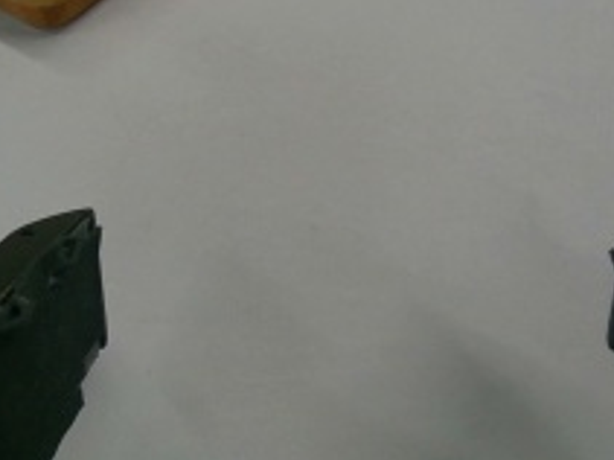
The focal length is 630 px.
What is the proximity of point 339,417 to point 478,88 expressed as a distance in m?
0.087

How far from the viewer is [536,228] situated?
0.458 ft

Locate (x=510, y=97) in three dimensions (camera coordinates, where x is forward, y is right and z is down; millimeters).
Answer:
(156, 50, -33)

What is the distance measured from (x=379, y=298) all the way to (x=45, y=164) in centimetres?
7.7

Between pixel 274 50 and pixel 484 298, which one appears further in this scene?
pixel 274 50

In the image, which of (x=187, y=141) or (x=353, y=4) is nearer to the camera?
(x=187, y=141)

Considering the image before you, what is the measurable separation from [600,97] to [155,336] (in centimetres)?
12.2

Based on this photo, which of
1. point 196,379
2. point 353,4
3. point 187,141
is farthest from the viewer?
point 353,4

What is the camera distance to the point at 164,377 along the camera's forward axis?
118 millimetres

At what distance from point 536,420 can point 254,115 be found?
0.087m

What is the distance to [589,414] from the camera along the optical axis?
12.3 cm

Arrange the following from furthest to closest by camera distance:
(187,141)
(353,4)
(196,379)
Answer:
(353,4) → (187,141) → (196,379)

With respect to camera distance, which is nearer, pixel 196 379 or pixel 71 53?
pixel 196 379

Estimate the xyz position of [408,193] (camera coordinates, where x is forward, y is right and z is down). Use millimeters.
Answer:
(140, 22, -8)

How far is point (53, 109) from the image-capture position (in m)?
0.141

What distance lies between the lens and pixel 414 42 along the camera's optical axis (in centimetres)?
16.0

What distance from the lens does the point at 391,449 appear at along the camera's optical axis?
0.117 metres

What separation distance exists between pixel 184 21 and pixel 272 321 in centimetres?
8.0

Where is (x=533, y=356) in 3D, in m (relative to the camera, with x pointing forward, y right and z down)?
(0.127, 0.045, 0.025)

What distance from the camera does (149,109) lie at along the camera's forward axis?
0.470ft

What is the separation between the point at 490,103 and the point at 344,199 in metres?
0.047

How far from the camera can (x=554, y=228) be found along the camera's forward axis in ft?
0.460

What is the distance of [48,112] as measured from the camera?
14.1 cm
